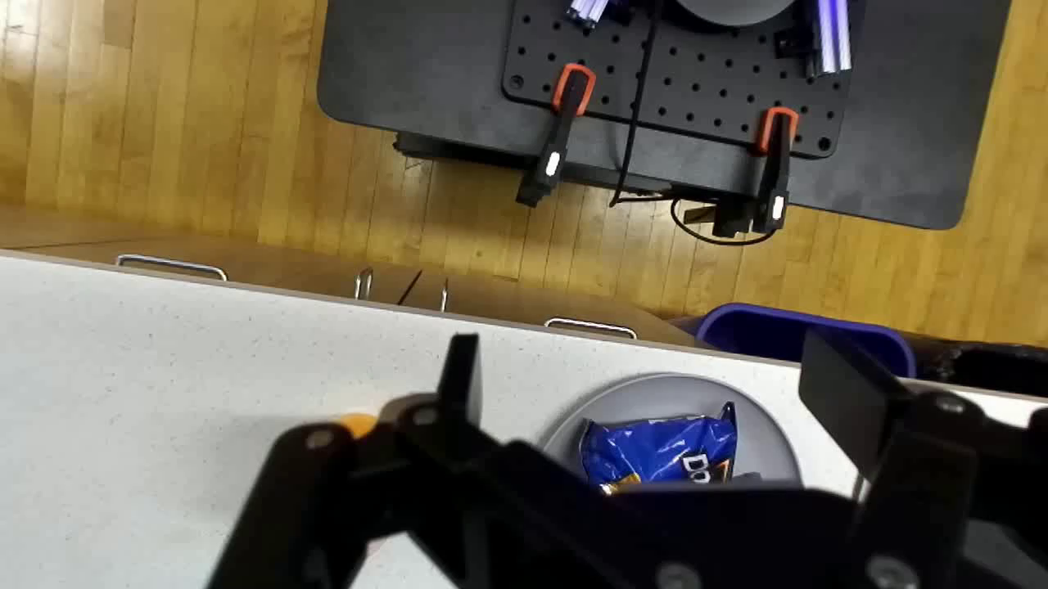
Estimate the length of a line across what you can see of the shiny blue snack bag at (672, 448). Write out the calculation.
Actual size ≈ 13.5 cm
Opposite edges: (582, 461), (736, 440)
Apparent size = √((736 − 582)² + (461 − 440)²) = 155 px
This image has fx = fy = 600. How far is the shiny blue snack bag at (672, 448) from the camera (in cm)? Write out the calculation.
Distance = focal length × actual size ÷ apparent size = 600 × 13.5 ÷ 155 = 52.3 cm
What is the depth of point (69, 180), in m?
1.261
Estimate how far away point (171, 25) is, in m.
1.251
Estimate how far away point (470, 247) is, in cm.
138.0
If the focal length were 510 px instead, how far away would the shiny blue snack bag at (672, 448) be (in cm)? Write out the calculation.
Distance = focal length × actual size ÷ apparent size = 510 × 13.5 ÷ 155 = 44.4 cm
